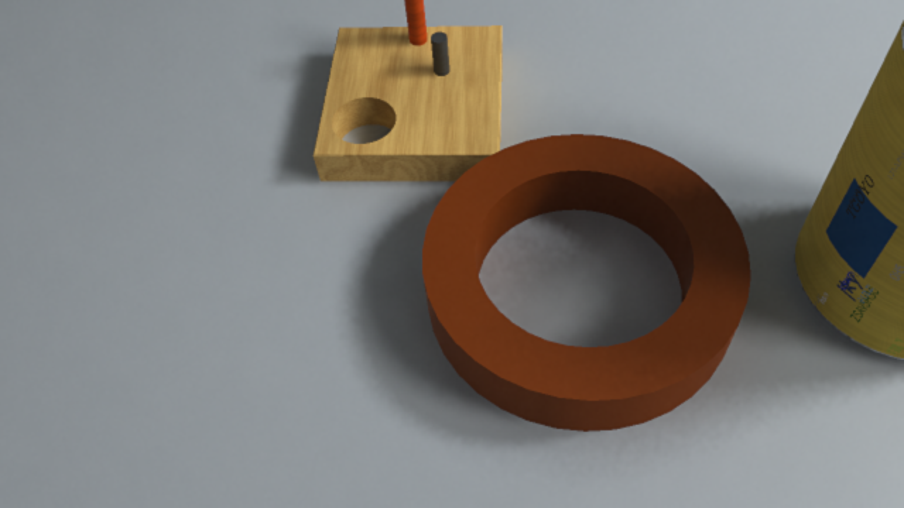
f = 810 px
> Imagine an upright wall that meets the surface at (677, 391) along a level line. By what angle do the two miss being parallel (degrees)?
0
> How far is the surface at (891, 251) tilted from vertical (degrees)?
0
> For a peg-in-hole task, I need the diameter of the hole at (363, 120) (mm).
27
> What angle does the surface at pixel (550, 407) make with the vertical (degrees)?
0
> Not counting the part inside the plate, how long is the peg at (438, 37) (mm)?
18
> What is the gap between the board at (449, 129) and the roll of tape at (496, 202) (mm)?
4
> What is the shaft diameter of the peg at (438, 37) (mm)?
7
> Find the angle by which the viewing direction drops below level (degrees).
54
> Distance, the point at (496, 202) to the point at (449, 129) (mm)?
50
